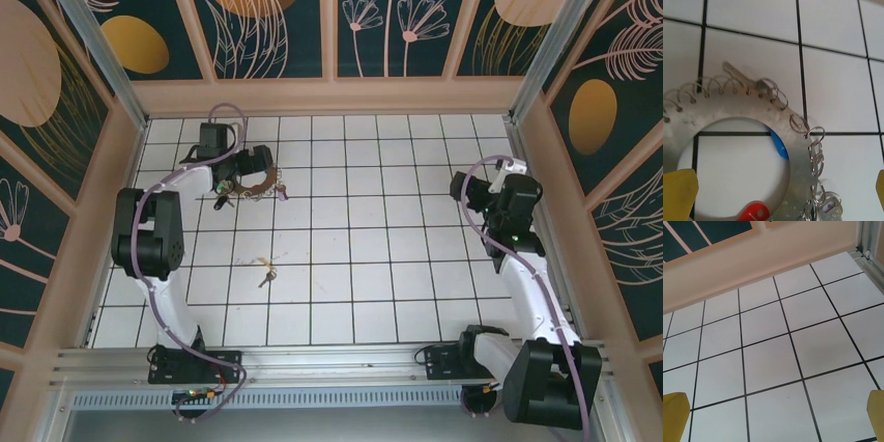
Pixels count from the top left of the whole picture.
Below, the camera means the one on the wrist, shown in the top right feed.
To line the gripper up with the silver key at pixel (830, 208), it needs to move 1.7 inches to the right.
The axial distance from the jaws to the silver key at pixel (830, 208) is 1.8 inches.
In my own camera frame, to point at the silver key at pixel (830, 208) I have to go down.
